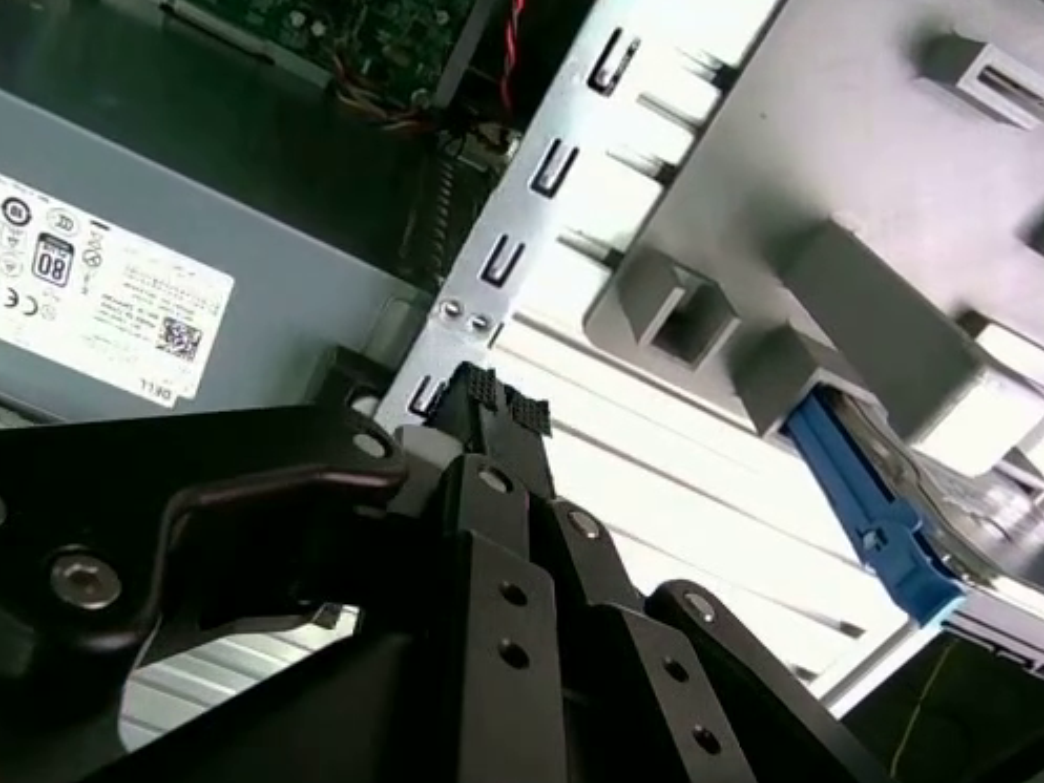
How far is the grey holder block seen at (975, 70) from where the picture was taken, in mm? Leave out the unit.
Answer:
282
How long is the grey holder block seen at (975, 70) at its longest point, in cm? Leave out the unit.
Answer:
4.2
